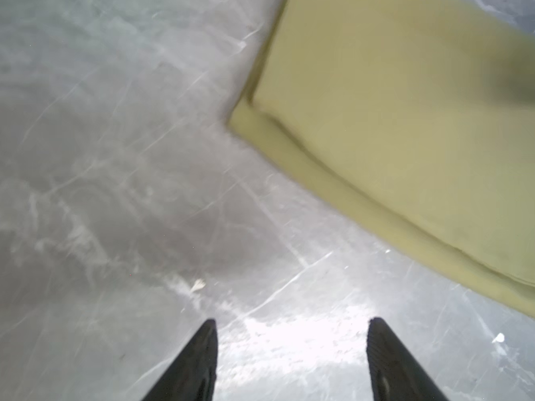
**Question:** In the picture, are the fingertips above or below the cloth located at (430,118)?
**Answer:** below

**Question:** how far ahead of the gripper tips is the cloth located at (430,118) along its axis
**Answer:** 143 mm

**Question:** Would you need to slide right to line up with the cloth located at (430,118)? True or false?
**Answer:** true

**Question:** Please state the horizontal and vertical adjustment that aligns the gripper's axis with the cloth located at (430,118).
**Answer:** right: 107 mm, up: 35 mm

